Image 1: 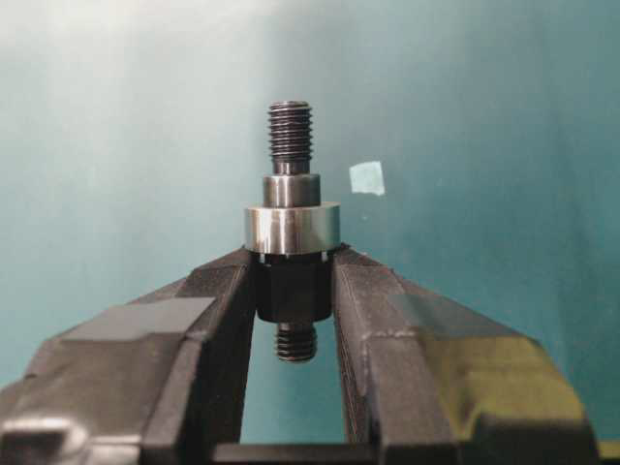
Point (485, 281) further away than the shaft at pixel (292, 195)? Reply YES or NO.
YES
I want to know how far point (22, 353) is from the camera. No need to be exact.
around 20 cm
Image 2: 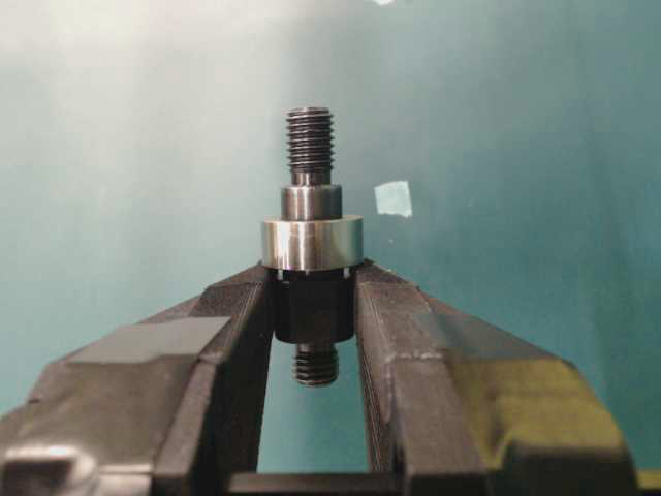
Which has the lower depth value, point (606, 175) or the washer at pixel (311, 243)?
the washer at pixel (311, 243)
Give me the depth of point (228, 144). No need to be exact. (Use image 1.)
around 21 cm
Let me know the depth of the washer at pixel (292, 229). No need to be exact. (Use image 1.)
around 14 cm
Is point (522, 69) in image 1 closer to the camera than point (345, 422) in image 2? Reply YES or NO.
NO
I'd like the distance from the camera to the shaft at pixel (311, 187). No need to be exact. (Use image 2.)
around 15 cm
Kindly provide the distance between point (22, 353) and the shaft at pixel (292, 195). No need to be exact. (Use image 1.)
around 11 cm
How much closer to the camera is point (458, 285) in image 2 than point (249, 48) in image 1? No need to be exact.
3 cm
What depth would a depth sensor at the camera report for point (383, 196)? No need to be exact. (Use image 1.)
around 20 cm
